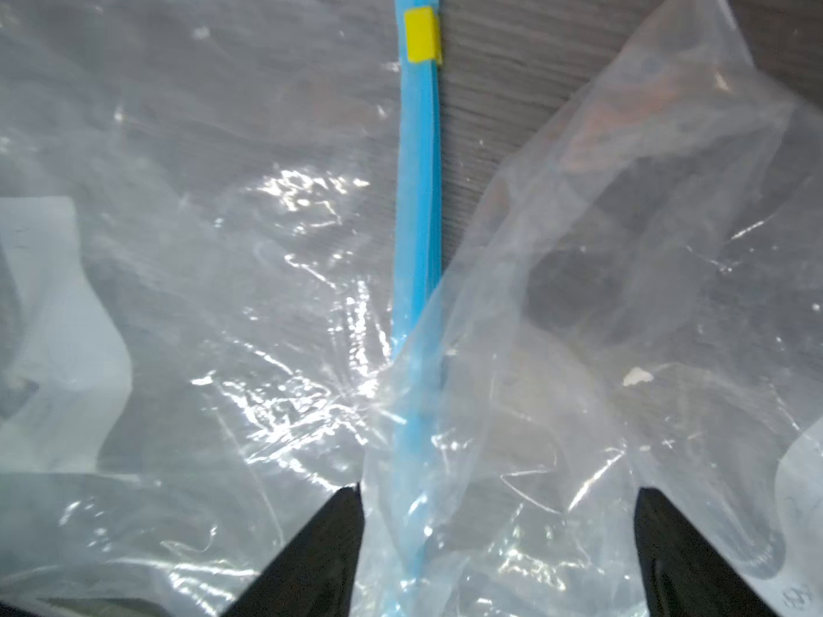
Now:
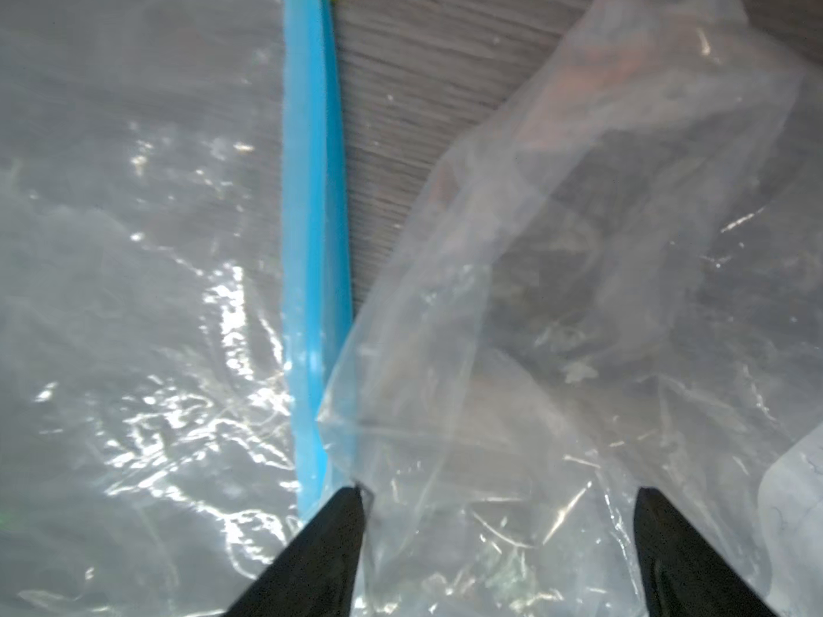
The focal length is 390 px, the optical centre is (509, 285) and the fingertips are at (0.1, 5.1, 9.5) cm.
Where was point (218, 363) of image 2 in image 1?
[338, 359]
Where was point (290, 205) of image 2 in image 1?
[400, 231]
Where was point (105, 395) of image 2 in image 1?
[249, 382]
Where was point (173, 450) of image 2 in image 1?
[296, 429]
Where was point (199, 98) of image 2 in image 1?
[331, 145]
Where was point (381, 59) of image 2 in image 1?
[475, 112]
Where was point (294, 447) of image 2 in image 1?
[392, 431]
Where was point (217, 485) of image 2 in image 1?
[329, 461]
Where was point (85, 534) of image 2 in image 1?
[216, 497]
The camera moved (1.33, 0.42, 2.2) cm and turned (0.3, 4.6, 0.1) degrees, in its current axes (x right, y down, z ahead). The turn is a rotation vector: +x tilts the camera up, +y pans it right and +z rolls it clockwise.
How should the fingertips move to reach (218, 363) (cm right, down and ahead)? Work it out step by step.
Match in image 1: (338, 359)
Lens distortion: small
Corrected for the turn = (338, 359) rotated by (-0.3, -4.6, -0.1) degrees = (299, 364)
Shift in x = 299 - 218 = 81 px
Pixels from centre = 299 - 509 = -210 px
Depth = (focal length × move right - pixels from centre × move ahead) / shift = (390 × 1.33 - (-210) × 2.2) / 81 = (518.7 - (-462)) / 81 = 980.7 / 81 = 12.1 cm
Right of the camera = (x - centre x) × depth / focal length = (218 - 509) × 12.1 / 390 = -9.0 cm
Down from the camera = (y - centre y) × depth / focal length = (363 - 285) × 12.1 / 390 = 2.4 cm
From the fingertips = (right, down, depth) - fingertips = (-9.0, 2.4, 12.1) - (0.1, 5.1, 9.5) = (-9.1, -2.7, 2.6) cm
Is that point where the fingertips would close? no
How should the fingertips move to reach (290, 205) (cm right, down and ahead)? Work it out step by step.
Match in image 1: (400, 231)
Lens distortion: small
Corrected for the turn = (400, 231) rotated by (-0.3, -4.6, -0.1) degrees = (365, 232)
Shift in x = 365 - 290 = 75 px
Pixels from centre = 365 - 509 = -144 px
Depth = (focal length × move right - pixels from centre × move ahead) / shift = (390 × 1.33 - (-144) × 2.2) / 75 = (518.7 - (-316.8)) / 75 = 835.5 / 75 = 11.1 cm
Right of the camera ≈ -6.2 cm
Down from the camera ≈ -2.1 cm
From the fingertips = (right, down, depth) - fingertips = (-6.2, -2.1, 11.1) - (0.1, 5.1, 9.5) = (-6.3, -7.2, 1.6) cm
Is that point where the fingertips would close? no
